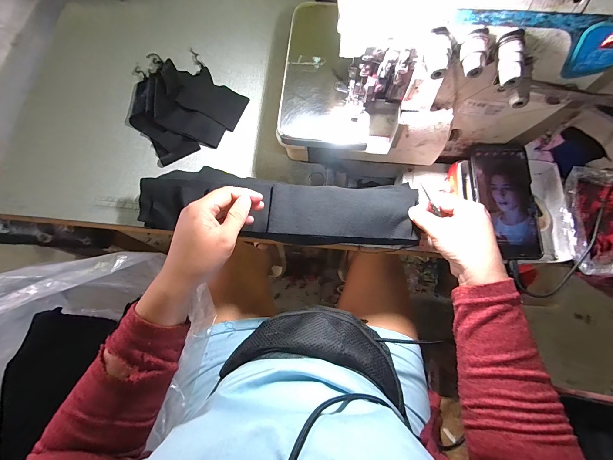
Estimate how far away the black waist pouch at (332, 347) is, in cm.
40.1
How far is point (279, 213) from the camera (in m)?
0.36
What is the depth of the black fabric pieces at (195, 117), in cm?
45.8
